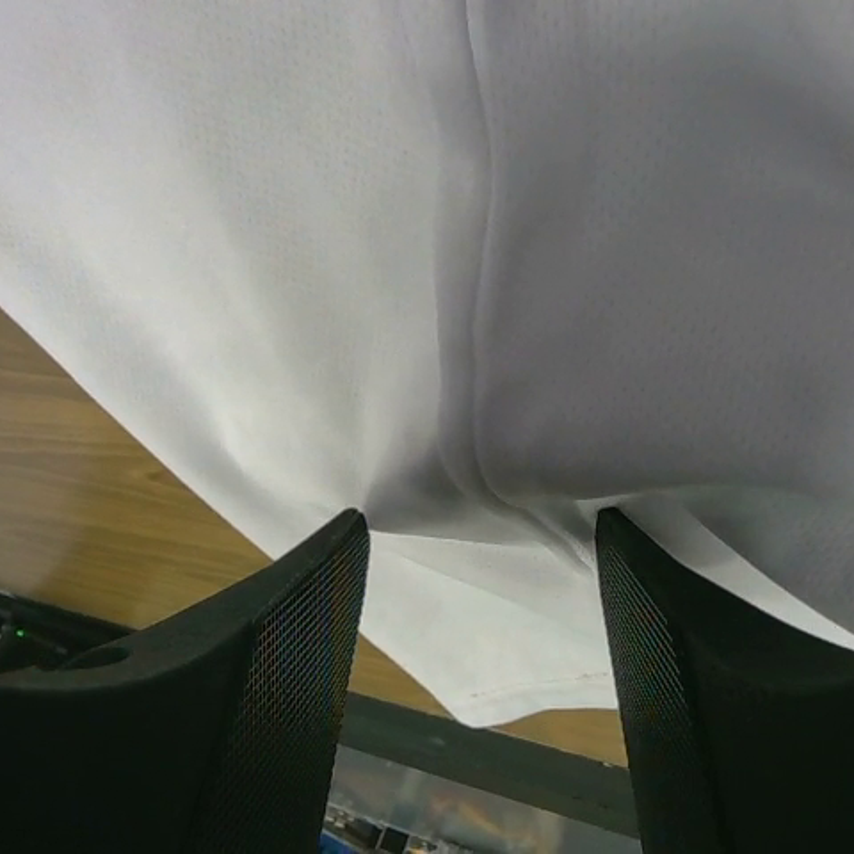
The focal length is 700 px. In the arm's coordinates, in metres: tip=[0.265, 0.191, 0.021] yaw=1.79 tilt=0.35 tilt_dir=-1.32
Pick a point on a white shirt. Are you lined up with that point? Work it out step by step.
White shirt: pixel (680, 267)
Where the gripper would land: (483, 511)
Gap right in the image ≈ 0.029 m
Gap up in the image ≈ 0.065 m
Image right, in the arm's axes = (cos(yaw), sin(yaw)) = (cos(1.79), sin(1.79)) = (-0.217, 0.976)
Image up, in the arm's axes = (-sin(yaw), cos(yaw)) = (-0.976, -0.217)
Move = gap right × image right + gap up × image up = 0.029 × (-0.217, 0.976) + 0.065 × (-0.976, -0.217) = (-0.070, 0.014) m
New position = tip + move = (0.265, 0.191) + (-0.070, 0.014) = (0.195, 0.205) m
Length of the move = √((-0.070)² + 0.014²) = 0.071 m
Lined up (within 0.02 m)? 0.071 ≥ 0.02, so no
